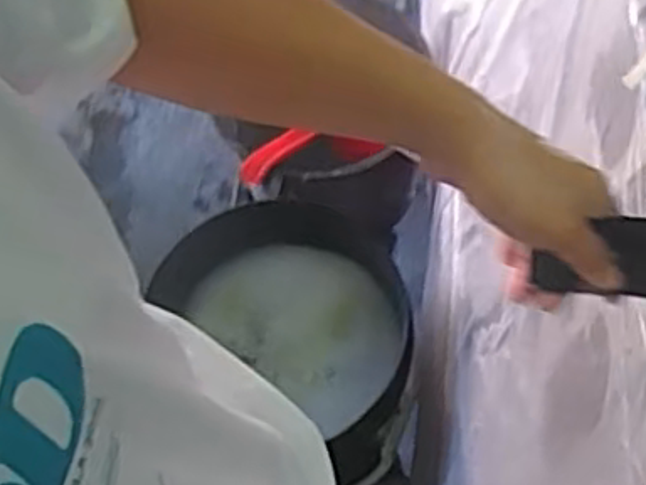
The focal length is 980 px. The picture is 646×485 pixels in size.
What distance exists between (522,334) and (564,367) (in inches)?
4.78

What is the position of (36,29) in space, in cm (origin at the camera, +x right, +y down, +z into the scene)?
(-10.5, -7.9, 37.4)

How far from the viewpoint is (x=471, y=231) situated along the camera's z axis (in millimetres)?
1087

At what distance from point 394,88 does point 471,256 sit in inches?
24.17

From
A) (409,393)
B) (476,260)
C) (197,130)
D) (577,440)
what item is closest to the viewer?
(577,440)

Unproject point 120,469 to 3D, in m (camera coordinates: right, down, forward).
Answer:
(-0.069, 0.078, 0.353)

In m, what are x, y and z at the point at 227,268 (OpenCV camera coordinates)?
(-0.114, 0.031, 1.219)

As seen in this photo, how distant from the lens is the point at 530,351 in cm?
95.1

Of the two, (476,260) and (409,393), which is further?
(409,393)

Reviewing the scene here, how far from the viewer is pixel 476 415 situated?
1005mm

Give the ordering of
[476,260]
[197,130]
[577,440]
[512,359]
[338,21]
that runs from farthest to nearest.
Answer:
[197,130]
[476,260]
[512,359]
[577,440]
[338,21]

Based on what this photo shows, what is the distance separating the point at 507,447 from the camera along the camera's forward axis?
936 mm

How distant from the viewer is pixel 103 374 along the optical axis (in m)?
0.329

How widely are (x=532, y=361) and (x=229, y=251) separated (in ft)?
1.420

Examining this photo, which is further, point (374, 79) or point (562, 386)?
point (562, 386)

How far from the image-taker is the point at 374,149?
48.90 inches

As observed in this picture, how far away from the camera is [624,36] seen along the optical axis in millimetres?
845

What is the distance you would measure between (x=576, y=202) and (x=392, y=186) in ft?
2.452

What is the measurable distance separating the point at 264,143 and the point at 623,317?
22.32 inches

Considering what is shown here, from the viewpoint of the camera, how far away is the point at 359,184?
1.259m

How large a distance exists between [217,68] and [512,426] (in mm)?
571

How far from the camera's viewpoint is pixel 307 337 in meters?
1.208
